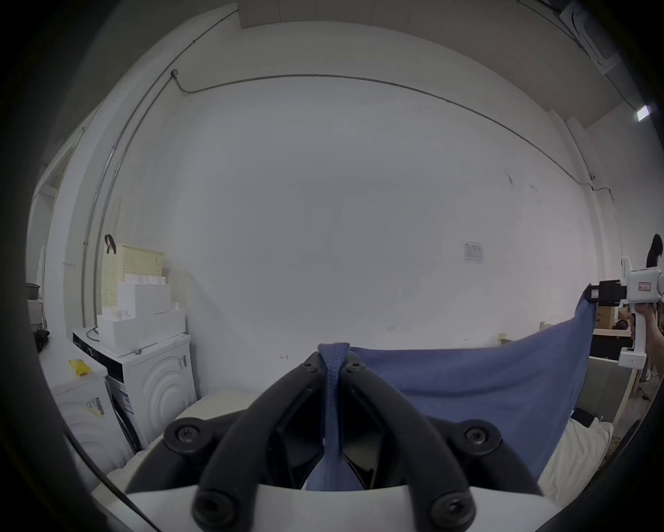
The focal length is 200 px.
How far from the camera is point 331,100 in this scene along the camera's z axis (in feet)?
4.377

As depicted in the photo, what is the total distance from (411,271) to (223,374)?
1.403 m

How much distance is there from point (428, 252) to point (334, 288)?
66.4 centimetres

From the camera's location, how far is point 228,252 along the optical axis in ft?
3.820

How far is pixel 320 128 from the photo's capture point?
1.288 metres

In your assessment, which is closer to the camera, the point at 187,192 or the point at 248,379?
the point at 248,379

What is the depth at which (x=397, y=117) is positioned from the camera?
1362 mm

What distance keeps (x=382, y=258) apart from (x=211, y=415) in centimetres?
130.4

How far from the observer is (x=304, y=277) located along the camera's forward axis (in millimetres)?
1171

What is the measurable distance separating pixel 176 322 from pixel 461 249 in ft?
6.389

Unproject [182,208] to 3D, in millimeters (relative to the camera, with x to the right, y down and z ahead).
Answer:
(-1098, -417, 1177)

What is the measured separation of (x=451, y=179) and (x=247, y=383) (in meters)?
2.095

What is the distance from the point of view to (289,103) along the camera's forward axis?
1307mm

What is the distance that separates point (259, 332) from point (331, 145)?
4.418 ft

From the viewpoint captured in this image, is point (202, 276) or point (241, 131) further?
point (241, 131)

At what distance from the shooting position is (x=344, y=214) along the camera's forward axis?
1.224 metres

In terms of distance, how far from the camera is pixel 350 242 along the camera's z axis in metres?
1.208

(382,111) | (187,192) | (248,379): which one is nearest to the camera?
(248,379)

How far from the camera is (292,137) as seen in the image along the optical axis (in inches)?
49.86

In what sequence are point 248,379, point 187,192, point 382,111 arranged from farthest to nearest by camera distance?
point 382,111
point 187,192
point 248,379

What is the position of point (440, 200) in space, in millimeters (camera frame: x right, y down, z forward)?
(798, -485, 1292)

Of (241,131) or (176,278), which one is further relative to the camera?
(241,131)

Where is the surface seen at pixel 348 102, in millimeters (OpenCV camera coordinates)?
(140, -1387, 1341)
